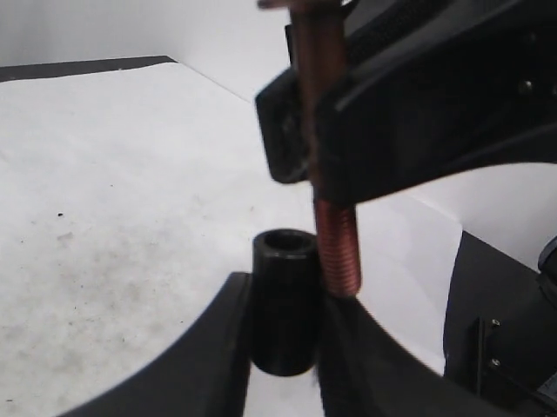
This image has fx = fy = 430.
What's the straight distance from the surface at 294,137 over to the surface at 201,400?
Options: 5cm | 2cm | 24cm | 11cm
5cm

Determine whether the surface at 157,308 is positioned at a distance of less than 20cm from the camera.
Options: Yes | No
No

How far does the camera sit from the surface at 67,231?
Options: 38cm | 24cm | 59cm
38cm

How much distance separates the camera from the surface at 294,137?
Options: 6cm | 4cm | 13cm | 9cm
9cm

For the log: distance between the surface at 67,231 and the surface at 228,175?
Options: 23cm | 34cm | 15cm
23cm

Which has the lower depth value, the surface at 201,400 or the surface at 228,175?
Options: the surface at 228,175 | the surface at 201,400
the surface at 201,400

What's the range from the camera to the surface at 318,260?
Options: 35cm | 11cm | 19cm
11cm

